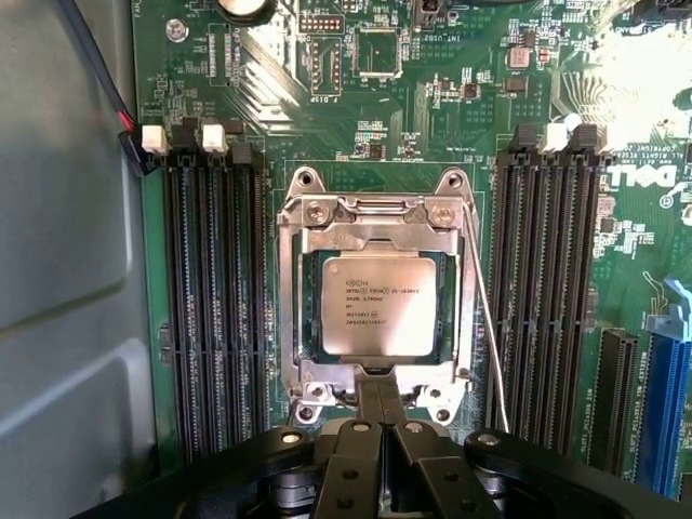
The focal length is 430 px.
The camera is separated from the cpu at column 378, row 307 by 15.8 cm.
The real width of the cpu at column 378, row 307 is roughly 4.3 cm.
The image puts the green motherboard at column 433, row 108 at a depth of 15.6 cm.
